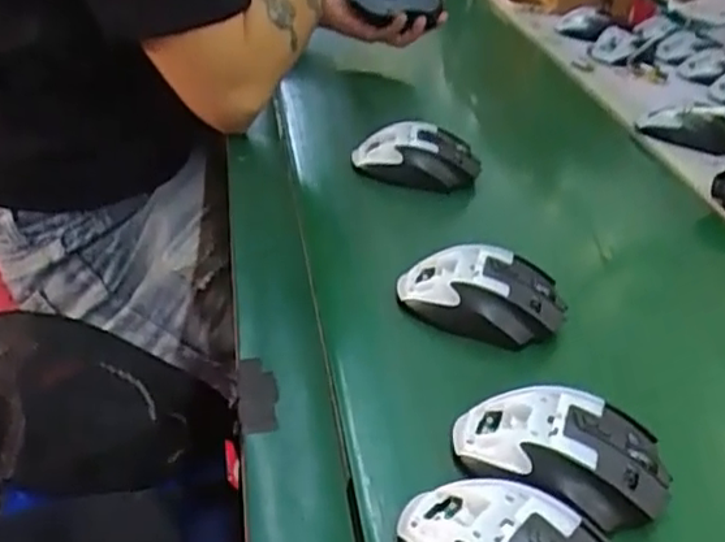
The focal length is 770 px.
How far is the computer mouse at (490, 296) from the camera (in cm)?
54.0
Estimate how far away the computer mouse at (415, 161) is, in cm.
71.5
